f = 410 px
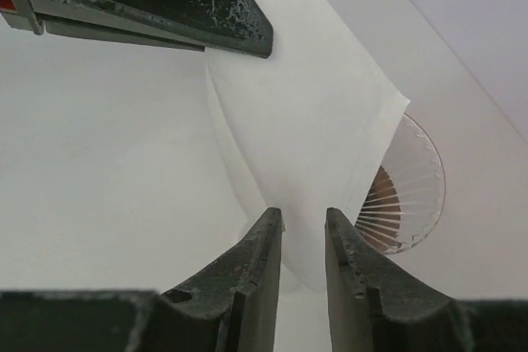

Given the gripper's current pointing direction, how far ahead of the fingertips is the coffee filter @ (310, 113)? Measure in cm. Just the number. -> 4.2
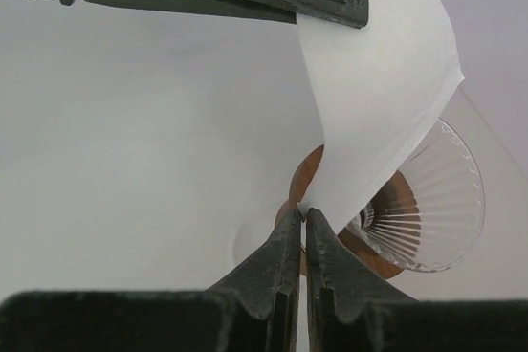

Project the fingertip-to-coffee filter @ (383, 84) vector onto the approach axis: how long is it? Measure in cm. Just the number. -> 3.6
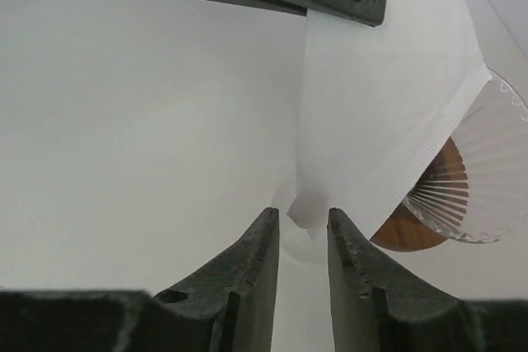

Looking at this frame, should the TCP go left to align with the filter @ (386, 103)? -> nope
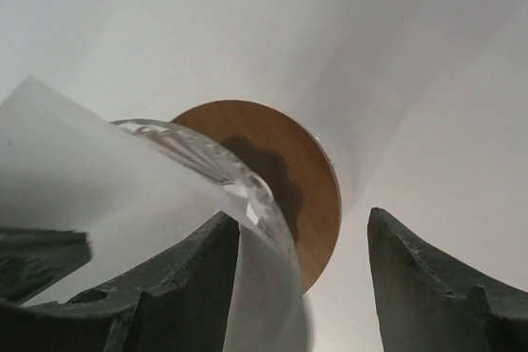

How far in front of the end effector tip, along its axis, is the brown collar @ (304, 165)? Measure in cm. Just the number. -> 3.4
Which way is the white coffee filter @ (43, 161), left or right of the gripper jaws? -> left
